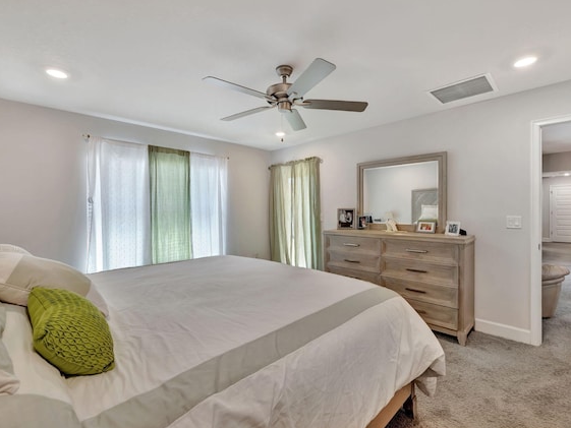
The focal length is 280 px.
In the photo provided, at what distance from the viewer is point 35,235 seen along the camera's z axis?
114 inches

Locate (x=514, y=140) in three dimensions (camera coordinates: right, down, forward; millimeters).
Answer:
(2192, -700, 2623)

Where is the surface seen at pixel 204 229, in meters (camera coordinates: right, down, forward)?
(-1.23, 0.23, 4.18)

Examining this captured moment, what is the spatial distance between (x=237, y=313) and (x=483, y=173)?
2.84 meters

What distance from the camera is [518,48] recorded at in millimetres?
1869

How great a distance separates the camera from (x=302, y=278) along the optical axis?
2.05 m

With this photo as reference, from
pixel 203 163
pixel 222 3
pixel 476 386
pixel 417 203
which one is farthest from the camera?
pixel 203 163

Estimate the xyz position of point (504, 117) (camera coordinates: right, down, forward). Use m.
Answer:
(2.13, -0.94, 2.67)

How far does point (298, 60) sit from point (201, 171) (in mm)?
2581

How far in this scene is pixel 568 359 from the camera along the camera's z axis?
2.23 m

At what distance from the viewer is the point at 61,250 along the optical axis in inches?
120

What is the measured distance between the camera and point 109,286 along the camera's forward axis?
74.9 inches

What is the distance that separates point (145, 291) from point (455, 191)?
311cm

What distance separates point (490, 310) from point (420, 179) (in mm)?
1543

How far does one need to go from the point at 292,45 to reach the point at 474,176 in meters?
2.31

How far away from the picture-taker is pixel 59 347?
0.84m

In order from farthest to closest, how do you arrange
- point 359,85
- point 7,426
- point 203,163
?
point 203,163, point 359,85, point 7,426

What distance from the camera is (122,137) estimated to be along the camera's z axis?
3470mm

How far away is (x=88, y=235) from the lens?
3.21 m

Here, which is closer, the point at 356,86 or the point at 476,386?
the point at 476,386

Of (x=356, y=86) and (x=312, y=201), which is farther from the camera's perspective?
(x=312, y=201)

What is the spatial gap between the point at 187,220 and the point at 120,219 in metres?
0.83

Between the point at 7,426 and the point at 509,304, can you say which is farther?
the point at 509,304
